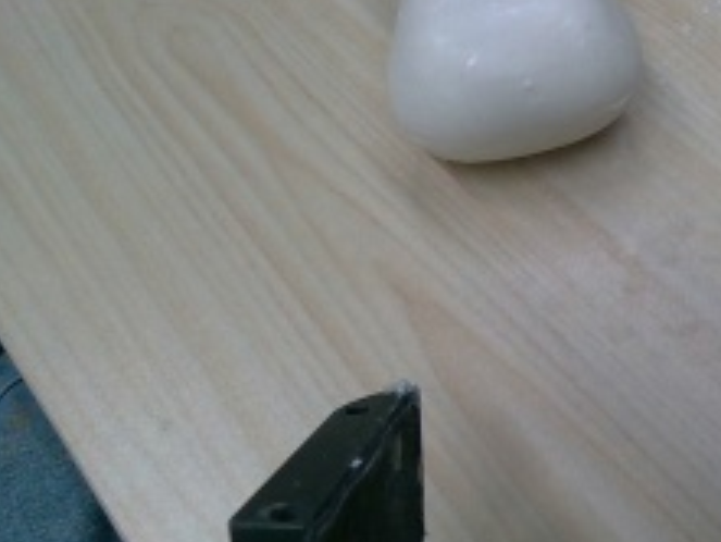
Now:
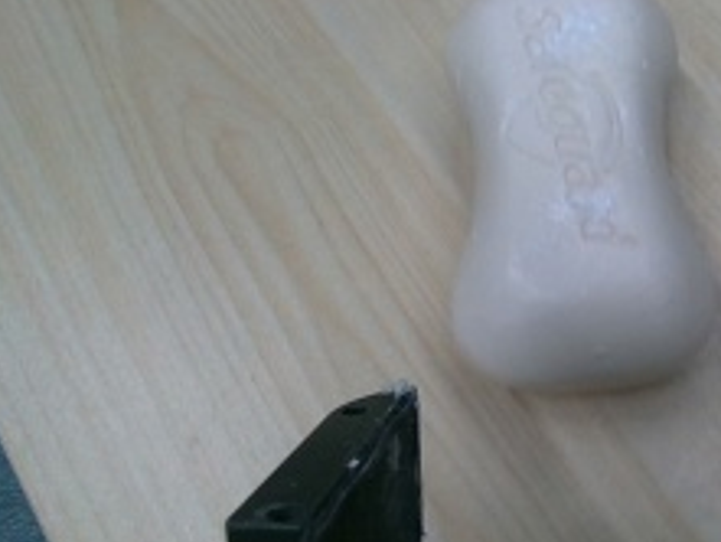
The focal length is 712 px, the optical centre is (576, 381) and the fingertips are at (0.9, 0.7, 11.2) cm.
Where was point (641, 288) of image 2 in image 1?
[558, 19]
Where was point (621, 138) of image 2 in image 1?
out of view
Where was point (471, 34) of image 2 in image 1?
out of view
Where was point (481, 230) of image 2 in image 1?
[404, 9]
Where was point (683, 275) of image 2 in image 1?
[599, 4]
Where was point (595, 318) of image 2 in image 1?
[518, 55]
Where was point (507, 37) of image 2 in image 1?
out of view
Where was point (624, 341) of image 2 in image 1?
[551, 75]
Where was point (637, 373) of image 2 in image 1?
[573, 117]
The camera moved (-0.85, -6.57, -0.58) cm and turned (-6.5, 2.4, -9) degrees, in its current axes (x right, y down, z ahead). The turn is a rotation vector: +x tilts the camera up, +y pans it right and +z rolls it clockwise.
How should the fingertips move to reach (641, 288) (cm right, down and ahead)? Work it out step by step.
In image 1: (558, 19)
Lens distortion: small
Without the rotation = (558, 19) rotated by (6.5, -2.4, 9) degrees = (593, -90)
Shift in y = -90 - 288 = -378 px
Pixels from centre = -90 - 381 = -471 px
Depth = (focal length · move down - pixels from centre · move ahead) / shift = (712 · (-6.57) - (-471) · (-0.58)) / (-378) = (-4677.84 - 273.18) / (-378) = -4951.02 / (-378) = 13.1 cm
Right of the camera = (x - centre x) · depth / focal length = (641 - 576) · 13.1 / 712 = 1.2 cm
Down from the camera = (y - centre y) · depth / focal length = (288 - 381) · 13.1 / 712 = -1.7 cm
Offset = (right, down, depth) - fingertips = (1.2, -1.7, 13.1) - (0.9, 0.7, 11.2) = (0.3, -2.4, 1.9) cm
If I closed now, would that point be between the fingertips? no
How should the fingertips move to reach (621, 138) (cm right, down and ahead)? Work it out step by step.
In image 1: out of view, so can't triangulate
Estimated depth ≈ 13.8 cm
Right of the camera = (x - centre x) · depth / focal length = (621 - 576) · 13.8 / 712 = 0.9 cm
Down from the camera = (y - centre y) · depth / focal length = (138 - 381) · 13.8 / 712 = -4.7 cm
Offset = (right, down, depth) - fingertips = (0.9, -4.7, 13.8) - (0.9, 0.7, 11.2) = (0.0, -5.4, 2.6) cm
If I closed now, would that point be between the fingertips? no
